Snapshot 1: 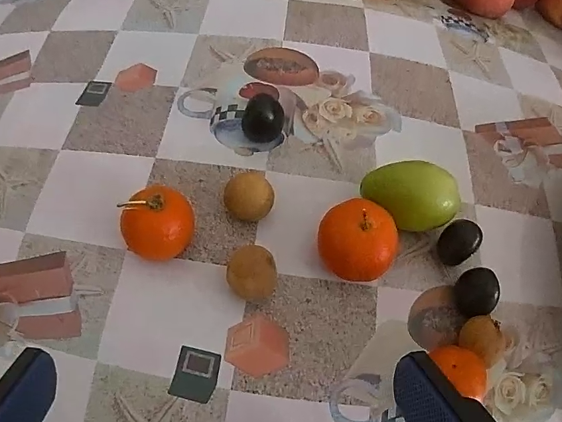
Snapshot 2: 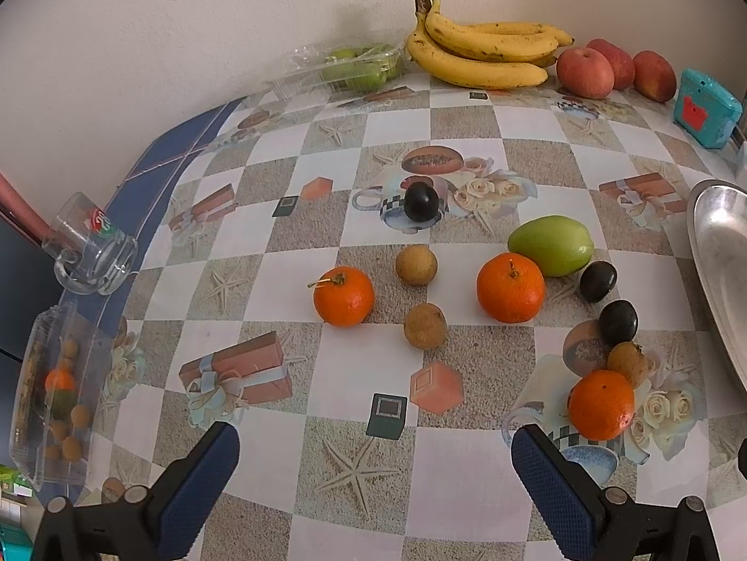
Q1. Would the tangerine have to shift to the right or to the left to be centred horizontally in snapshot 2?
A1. left

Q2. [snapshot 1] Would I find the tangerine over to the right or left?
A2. left

